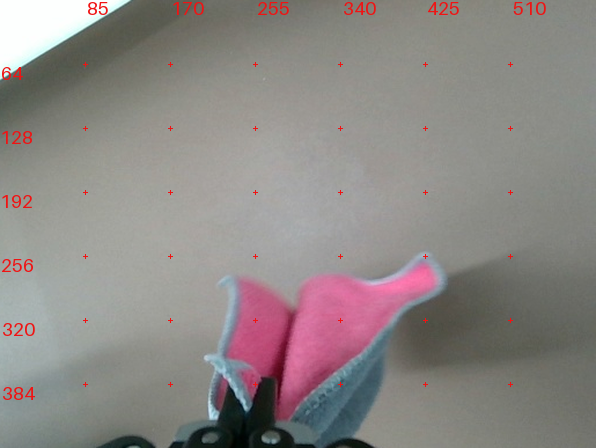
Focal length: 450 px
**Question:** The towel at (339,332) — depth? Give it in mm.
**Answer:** 195 mm

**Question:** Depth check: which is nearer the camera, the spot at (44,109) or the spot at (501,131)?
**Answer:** The spot at (501,131)

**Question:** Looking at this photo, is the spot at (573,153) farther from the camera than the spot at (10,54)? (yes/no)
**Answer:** No

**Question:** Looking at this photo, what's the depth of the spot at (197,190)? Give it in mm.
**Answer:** 522 mm

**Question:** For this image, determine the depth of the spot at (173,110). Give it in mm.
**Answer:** 531 mm

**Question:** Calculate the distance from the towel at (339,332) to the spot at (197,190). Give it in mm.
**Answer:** 365 mm

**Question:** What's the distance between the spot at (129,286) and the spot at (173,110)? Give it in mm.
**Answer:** 221 mm

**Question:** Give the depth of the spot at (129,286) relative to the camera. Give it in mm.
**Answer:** 546 mm

